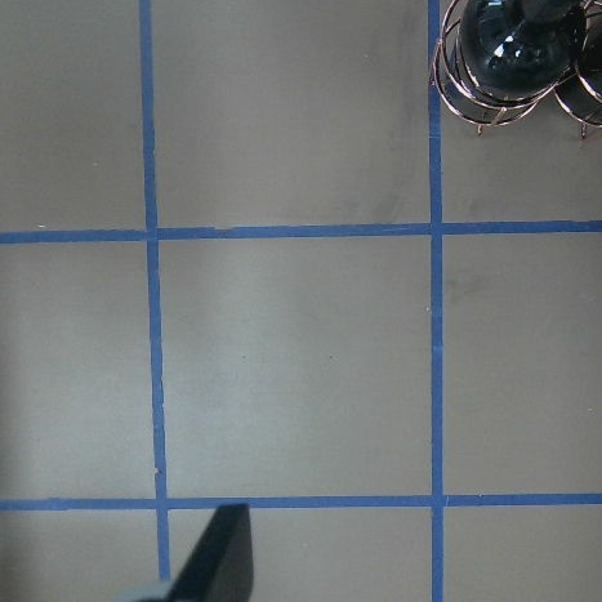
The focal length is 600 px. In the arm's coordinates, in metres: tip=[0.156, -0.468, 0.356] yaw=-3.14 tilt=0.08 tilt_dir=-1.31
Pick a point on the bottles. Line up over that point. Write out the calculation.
Bottles: at (518, 34)
Going straight down, the gripper lands at: (408, 352)
Offset right in the image ≈ 0.058 m
Offset up in the image ≈ 0.194 m
Image right, in the arm's axes = (cos(yaw), sin(yaw)) = (cos(-3.14), sin(-3.14)) = (-1.000, -0.002)
Image up, in the arm's axes = (-sin(yaw), cos(yaw)) = (0.002, -1.000)
Move = offset right × image right + offset up × image up = 0.058 × (-1.000, -0.002) + 0.194 × (0.002, -1.000) = (-0.058, -0.194) m
New position = tip + move = (0.156, -0.468) + (-0.058, -0.194) = (0.098, -0.662) m
Length of the move = √((-0.058)² + (-0.194)²) = 0.202 m
Lined up before the move (within 0.02 m)? 0.202 ≥ 0.02, so no
